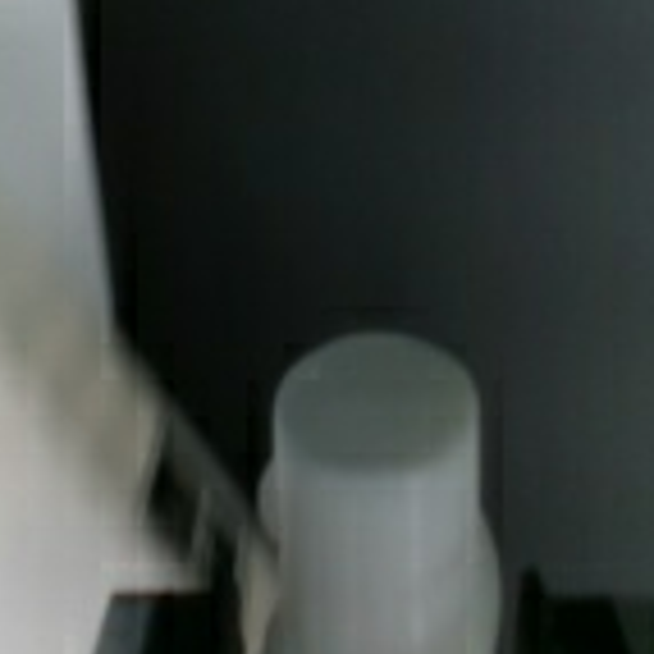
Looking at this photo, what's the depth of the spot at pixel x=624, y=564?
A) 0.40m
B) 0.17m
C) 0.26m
B)
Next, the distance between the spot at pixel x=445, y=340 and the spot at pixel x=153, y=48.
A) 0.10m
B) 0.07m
B)
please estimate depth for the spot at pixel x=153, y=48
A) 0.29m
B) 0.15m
B)
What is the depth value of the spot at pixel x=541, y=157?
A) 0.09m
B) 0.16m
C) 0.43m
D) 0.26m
B)
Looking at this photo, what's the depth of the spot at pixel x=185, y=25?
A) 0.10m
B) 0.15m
B)
